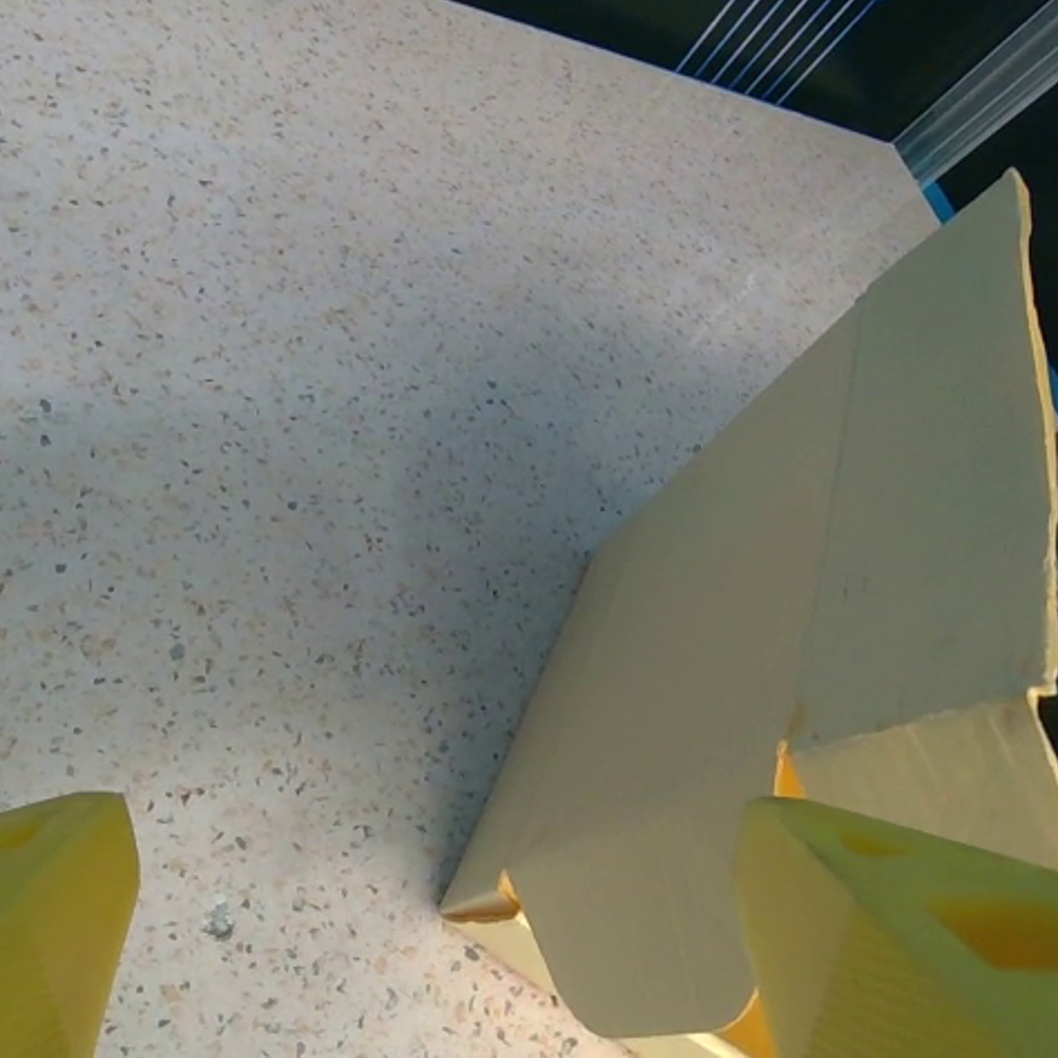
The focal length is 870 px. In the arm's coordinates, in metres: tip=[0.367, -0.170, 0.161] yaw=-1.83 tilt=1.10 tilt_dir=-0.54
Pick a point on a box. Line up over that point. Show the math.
Box: pixel (824, 637)
Spot straight below the gripper: (135, 954)
Gap right in the picture ≈ 0.079 m
Gap up in the picture ≈ 0.043 m
Picture right, in the arm's axes = (cos(yaw), sin(yaw)) = (cos(-1.83), sin(-1.83)) = (-0.256, -0.967)
Picture up, in the arm's axes = (-sin(yaw), cos(yaw)) = (0.967, -0.256)
Move = gap right × picture right + gap up × picture up = 0.079 × (-0.256, -0.967) + 0.043 × (0.967, -0.256) = (0.021, -0.087) m
New position = tip + move = (0.367, -0.170) + (0.021, -0.087) = (0.388, -0.257) m
Distance to move = √(0.021² + (-0.087)²) = 0.089 m
Lined up already (within 0.02 m)? 0.089 ≥ 0.02, so no
